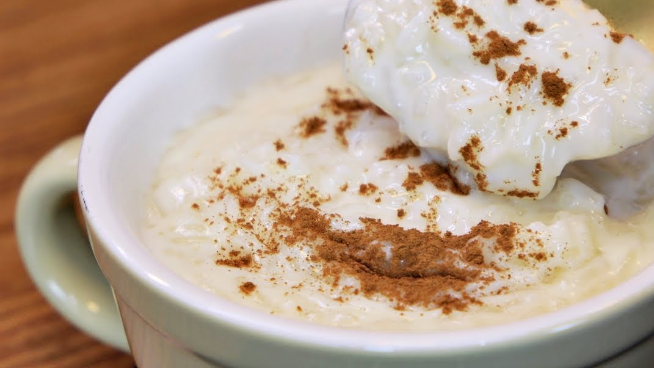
* **the mint green bowl handle at (64, 247) observed depth:** 0.209 metres
* **d(point (14, 304), the mint green bowl handle at (64, 247)):** 0.025 metres
* **depth reading for point (14, 304):** 0.227 metres
* **depth order point (170, 301) vs point (653, 7) - farther:** point (653, 7)
